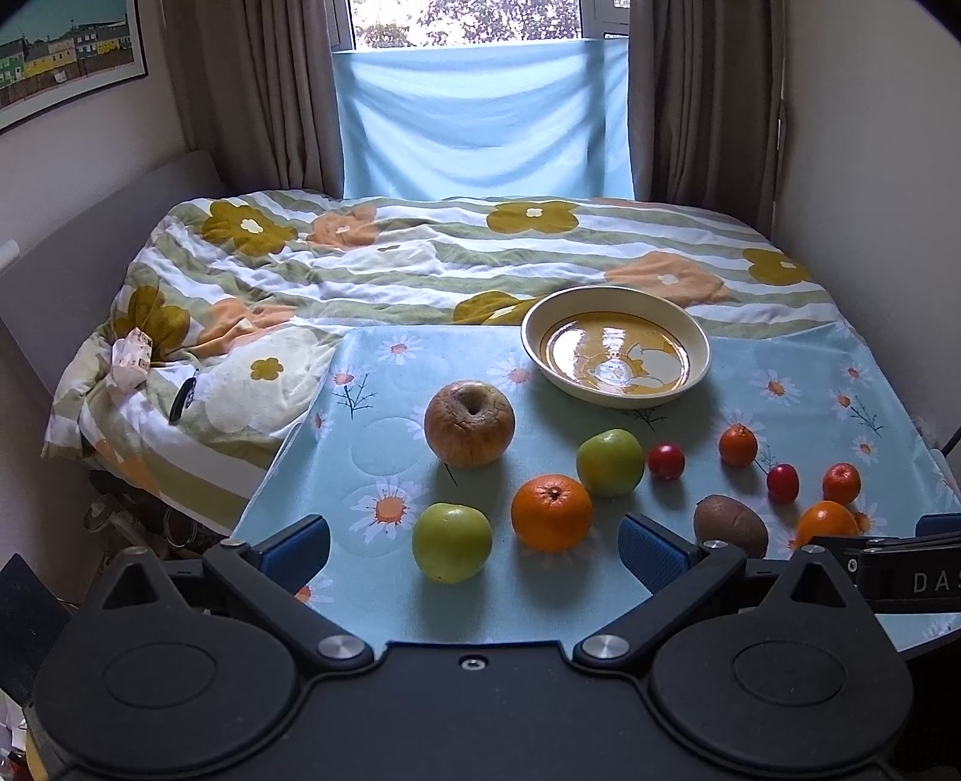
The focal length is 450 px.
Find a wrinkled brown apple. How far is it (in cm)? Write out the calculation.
Pixel: (469, 424)
Opposite edges: (423, 424), (515, 424)
Apparent size = 515 - 423 = 92 px
Actual size ≈ 7.2 cm
Depth = focal length × actual size / apparent size = 450 × 7.2 / 92 = 35.2 cm
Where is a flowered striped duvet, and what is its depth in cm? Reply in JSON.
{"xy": [421, 265], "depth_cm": 107.5}
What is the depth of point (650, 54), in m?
1.03
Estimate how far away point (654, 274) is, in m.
0.95
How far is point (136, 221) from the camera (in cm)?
99.8
